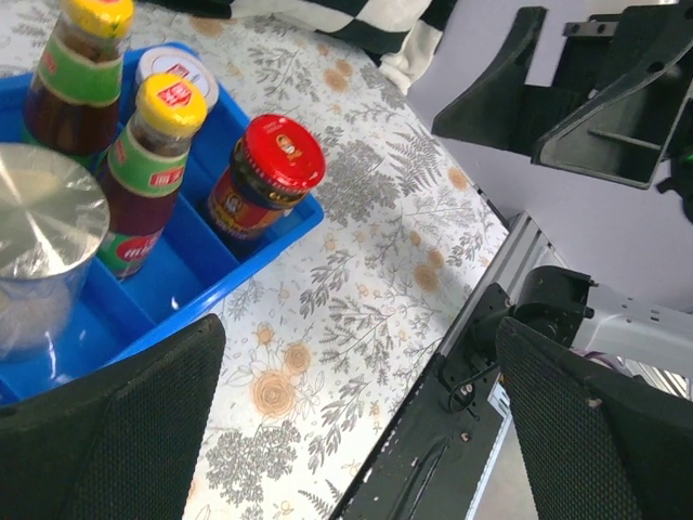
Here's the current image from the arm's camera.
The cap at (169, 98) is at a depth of 232 millimetres.
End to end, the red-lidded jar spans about 111 millimetres.
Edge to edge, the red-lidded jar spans 59 millimetres.
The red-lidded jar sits 328 millimetres from the camera.
